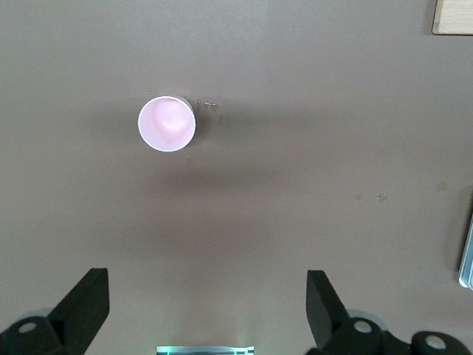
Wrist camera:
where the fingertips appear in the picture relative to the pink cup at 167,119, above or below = below
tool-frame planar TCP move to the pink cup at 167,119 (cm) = left: 8.8 / up: 8.0
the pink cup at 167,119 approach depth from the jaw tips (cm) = 36.6
